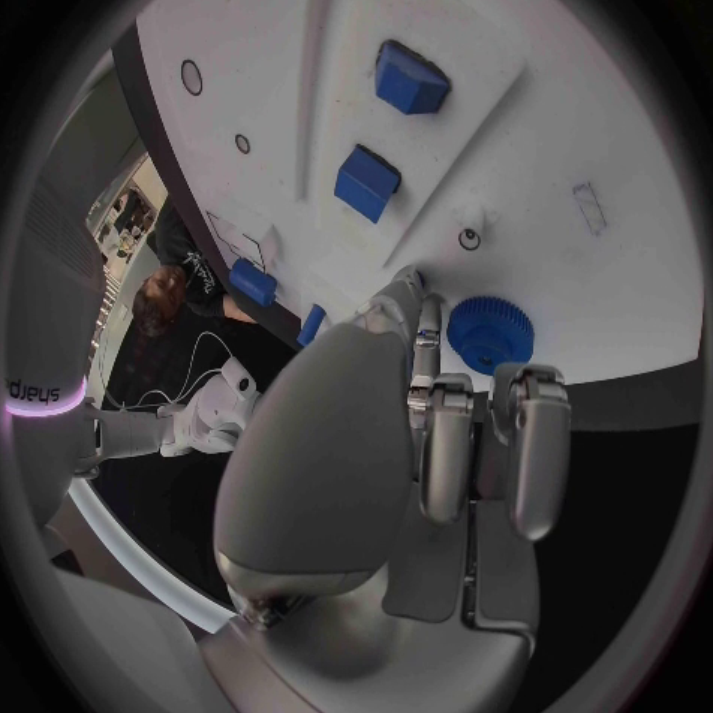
Guess how far the blue gear located at (x=489, y=333) is from the lens. Answer in mm. Leave out the unit.
=> 108
I wonder if point (x=319, y=315) is further away from the camera than point (x=513, y=207). Write 1 for yes and 0 for no.
=> 1
What's the distance between the blue gear located at (x=489, y=333) and point (x=252, y=152)? Answer in mm. Leave out the unit.
=> 167
Let me know the depth of point (x=382, y=207). Answer in mm. Leave out the unit.
=> 69
Is point (x=246, y=246) at less than 75 millimeters from the camera? Write 1 for yes and 0 for no.
=> 0
